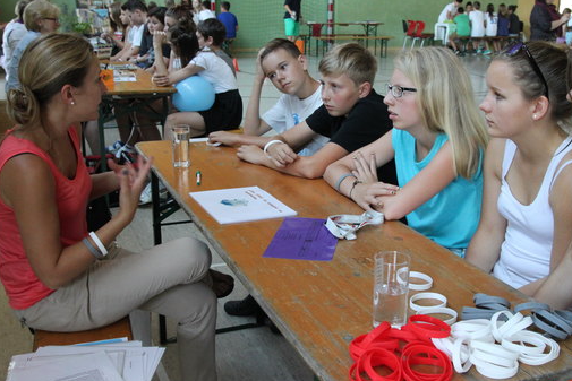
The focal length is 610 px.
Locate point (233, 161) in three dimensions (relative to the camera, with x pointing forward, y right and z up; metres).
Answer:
(2.42, -0.20, 0.12)

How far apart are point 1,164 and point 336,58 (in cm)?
135

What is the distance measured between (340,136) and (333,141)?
43 mm

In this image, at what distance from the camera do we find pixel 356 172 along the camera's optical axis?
6.87ft

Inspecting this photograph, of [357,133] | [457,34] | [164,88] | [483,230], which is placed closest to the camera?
[483,230]

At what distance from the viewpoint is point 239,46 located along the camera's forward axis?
1644cm

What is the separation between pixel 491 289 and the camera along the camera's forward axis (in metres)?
1.26

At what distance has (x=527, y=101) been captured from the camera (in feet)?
5.16

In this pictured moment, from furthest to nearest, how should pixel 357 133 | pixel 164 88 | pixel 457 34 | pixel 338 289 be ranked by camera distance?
pixel 457 34 > pixel 164 88 > pixel 357 133 > pixel 338 289

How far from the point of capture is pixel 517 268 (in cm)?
168

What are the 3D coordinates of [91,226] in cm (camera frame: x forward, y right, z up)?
(265, -83, -15)

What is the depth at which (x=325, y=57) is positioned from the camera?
2.49 meters

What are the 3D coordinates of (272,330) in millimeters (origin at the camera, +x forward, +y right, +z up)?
(2547, -56, -585)

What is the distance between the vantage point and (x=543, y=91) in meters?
1.57

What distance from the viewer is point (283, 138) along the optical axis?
2.74m

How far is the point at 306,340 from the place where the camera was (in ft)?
3.52

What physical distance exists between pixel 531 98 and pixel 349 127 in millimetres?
884

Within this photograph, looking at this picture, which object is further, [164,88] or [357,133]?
[164,88]

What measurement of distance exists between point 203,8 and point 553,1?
1053cm

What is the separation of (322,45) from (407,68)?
1497 centimetres

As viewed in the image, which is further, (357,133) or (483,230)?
(357,133)

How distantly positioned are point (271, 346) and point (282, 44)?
1437 millimetres

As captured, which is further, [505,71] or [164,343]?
[164,343]
